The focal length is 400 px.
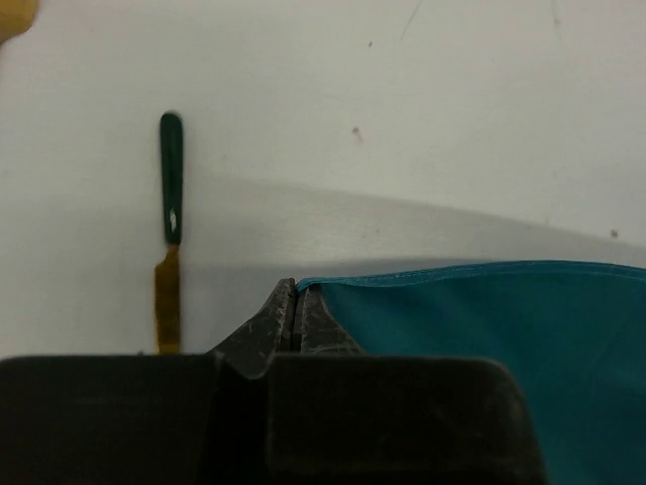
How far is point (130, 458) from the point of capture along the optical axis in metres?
0.030

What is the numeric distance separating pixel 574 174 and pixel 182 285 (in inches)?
11.29

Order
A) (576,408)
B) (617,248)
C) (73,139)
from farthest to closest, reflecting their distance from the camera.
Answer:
1. (617,248)
2. (576,408)
3. (73,139)

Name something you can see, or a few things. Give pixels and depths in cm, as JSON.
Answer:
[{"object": "knife", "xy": [170, 237], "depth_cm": 24.5}]

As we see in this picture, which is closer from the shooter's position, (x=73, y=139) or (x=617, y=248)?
(x=73, y=139)

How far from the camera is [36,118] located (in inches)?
9.38

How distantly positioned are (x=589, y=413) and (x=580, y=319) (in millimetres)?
66

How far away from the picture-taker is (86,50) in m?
0.243

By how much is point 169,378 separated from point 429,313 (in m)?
0.222

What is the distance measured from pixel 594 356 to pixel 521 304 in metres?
0.070

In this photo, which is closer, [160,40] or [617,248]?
[160,40]

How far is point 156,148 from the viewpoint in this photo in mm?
248

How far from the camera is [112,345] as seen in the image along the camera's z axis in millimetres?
242

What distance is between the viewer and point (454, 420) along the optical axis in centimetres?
3.1

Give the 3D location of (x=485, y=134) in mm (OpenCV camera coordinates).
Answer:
(120, -79, 278)

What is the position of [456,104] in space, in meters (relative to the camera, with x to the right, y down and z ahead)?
(0.099, -0.099, 0.275)

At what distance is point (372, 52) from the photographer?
10.54 inches

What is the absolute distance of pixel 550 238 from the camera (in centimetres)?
28.3
